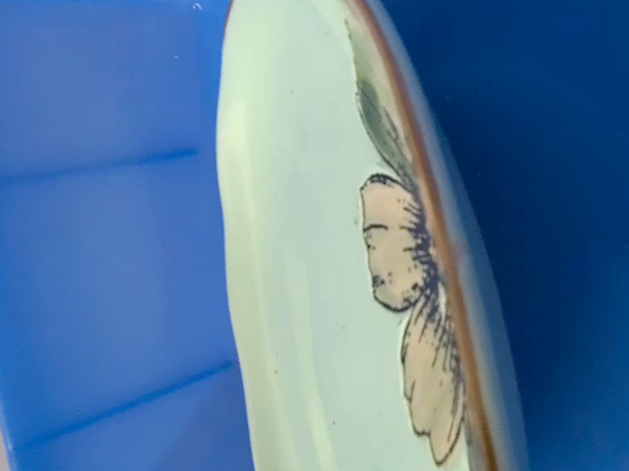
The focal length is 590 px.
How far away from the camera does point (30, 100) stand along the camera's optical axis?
0.835 ft

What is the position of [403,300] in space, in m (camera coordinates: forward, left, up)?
(0.138, -0.021, -0.014)

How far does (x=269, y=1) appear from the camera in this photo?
15.6 centimetres

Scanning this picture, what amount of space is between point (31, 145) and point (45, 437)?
10.6 centimetres

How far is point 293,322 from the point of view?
0.211m

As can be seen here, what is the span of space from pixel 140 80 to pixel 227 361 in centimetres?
12.4

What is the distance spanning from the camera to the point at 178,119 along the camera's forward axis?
0.277 meters

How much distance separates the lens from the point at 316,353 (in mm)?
199

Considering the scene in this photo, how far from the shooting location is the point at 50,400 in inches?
10.87

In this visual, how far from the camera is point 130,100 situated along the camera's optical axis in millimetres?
268

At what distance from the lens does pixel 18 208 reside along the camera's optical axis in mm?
260

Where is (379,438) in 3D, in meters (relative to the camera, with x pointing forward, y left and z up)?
(0.164, -0.019, -0.051)

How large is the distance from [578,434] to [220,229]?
0.631ft

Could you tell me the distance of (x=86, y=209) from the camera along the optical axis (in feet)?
0.883

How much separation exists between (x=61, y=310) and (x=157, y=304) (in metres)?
0.034

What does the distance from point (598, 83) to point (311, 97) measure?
2.96 inches

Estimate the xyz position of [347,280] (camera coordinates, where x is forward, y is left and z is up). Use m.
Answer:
(0.167, -0.010, -0.011)

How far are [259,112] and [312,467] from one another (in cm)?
11.1
